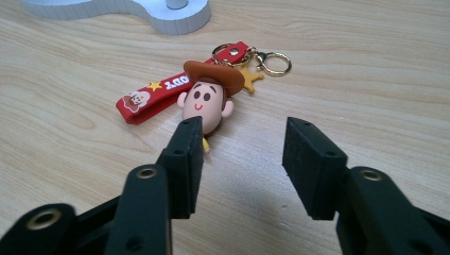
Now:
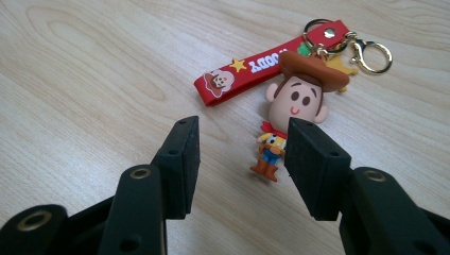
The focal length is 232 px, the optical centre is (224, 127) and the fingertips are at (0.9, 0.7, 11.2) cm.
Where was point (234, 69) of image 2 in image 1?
[150, 89]
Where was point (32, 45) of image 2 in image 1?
out of view
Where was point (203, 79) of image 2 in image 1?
[122, 100]
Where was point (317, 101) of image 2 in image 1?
[219, 97]
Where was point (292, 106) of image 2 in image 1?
[195, 104]
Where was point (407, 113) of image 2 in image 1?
[312, 99]
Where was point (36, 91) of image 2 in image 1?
out of view
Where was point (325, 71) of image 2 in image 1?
[219, 70]
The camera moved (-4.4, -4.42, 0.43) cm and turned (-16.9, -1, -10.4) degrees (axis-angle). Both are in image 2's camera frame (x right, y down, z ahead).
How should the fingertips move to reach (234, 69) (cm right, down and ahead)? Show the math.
Match in image 1: (150, 89)
Lens distortion: small
Corrected for the turn = (150, 89) rotated by (16.9, 1, 10.4) degrees = (162, -1)
Parallax in x = 162 − 234 = -72 px
Pixels from centre = 162 − 224 = -62 px
Depth = (focal length × move right − pixels from centre × move ahead) ÷ parallax = (232 × (-4.4) − (-62) × 0.43) ÷ (-72) = (-1020.8 − (-26.66)) ÷ (-72) = -994.14 ÷ (-72) = 13.8 cm
Right of the camera = (x − centre x) × depth ÷ focal length = (234 − 224) × 13.8 ÷ 232 = 0.6 cm
Down from the camera = (y − centre y) × depth ÷ focal length = (69 − 127) × 13.8 ÷ 232 = -3.5 cm
Offset = (right, down, depth) − fingertips = (0.6, -3.5, 13.8) − (0.9, 0.7, 11.2) = (-0.3, -4.2, 2.6) cm
Would the fingertips close on that exact spot? no
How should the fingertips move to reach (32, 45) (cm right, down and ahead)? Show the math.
Match in image 1: out of view, so can't triangulate
Depth by eye ≈ 15.7 cm
Right of the camera ≈ -13.2 cm
Down from the camera ≈ -5.6 cm
Offset = (right, down, depth) − fingertips = (-13.2, -5.6, 15.7) − (0.9, 0.7, 11.2) = (-14.1, -6.3, 4.5) cm
Would the fingertips close on that exact spot? no
